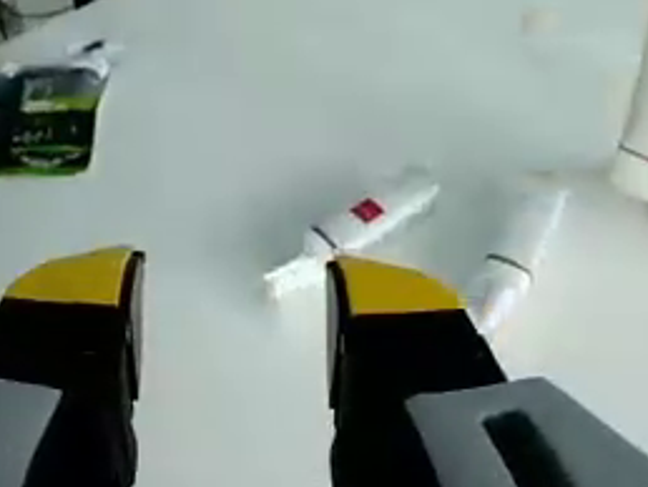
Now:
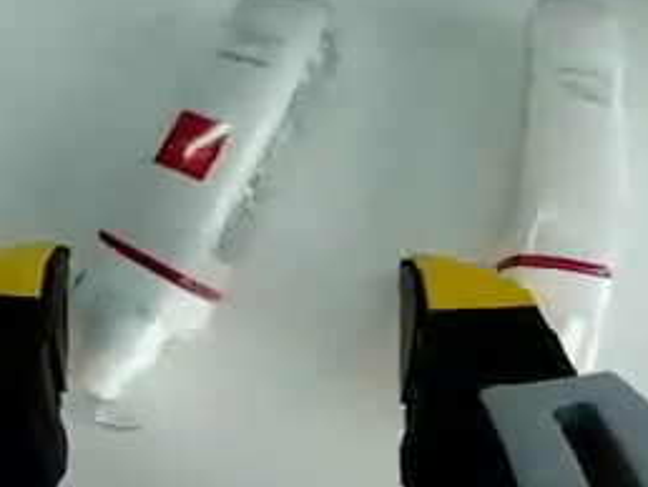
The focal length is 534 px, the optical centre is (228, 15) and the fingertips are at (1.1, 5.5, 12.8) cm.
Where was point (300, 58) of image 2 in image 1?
[417, 200]
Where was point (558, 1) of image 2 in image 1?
[532, 173]
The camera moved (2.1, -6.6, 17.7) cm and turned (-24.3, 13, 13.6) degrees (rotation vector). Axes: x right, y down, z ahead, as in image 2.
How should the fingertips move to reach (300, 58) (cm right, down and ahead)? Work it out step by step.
In image 1: (417, 200)
Lens distortion: too large to triangulate
Depth by eye ≈ 14.1 cm
Right of the camera = (x − centre x) × depth ÷ focal length = (300 − 228) × 14.1 ÷ 534 = 1.9 cm
Down from the camera = (y − centre y) × depth ÷ focal length = (58 − 15) × 14.1 ÷ 534 = 1.1 cm
Offset = (right, down, depth) − fingertips = (1.9, 1.1, 14.1) − (1.1, 5.5, 12.8) = (0.8, -4.4, 1.3) cm
Would closing now pinch that exact spot? no
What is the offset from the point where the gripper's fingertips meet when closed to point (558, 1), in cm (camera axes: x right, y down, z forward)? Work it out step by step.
In image 1: (532, 173)
Lens distortion: too large to triangulate
Depth by eye ≈ 13.4 cm
Right of the camera ≈ 9.6 cm
Down from the camera ≈ -0.4 cm
Offset = (right, down, depth) − fingertips = (9.6, -0.4, 13.4) − (1.1, 5.5, 12.8) = (8.5, -5.9, 0.6) cm
Would closing now pinch that exact spot? no
